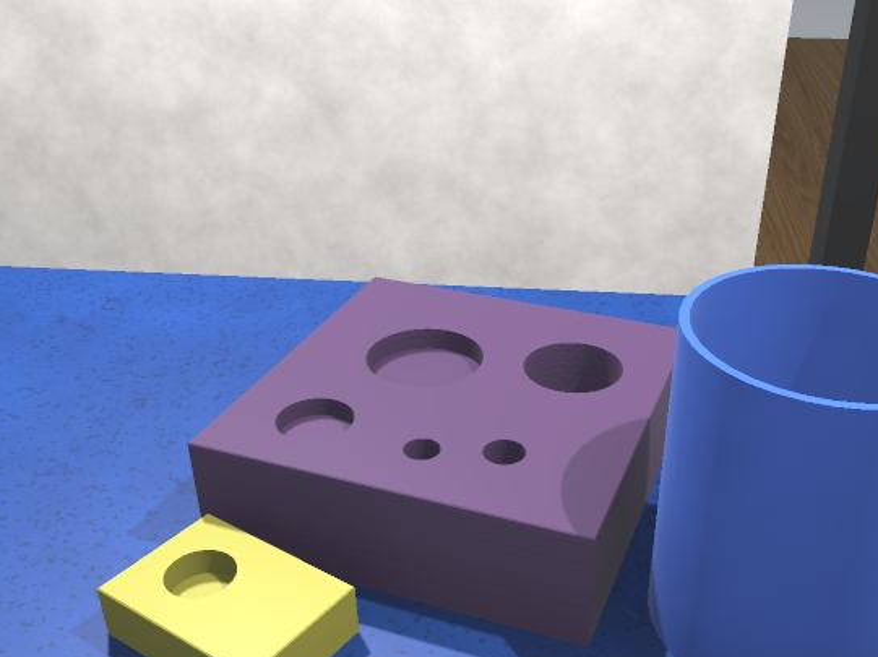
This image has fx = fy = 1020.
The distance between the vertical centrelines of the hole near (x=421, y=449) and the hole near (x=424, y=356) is 66 mm.
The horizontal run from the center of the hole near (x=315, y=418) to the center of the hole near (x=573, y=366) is 104 mm.
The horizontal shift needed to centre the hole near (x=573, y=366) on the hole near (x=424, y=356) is 60 mm.
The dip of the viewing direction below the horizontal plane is 28 deg.
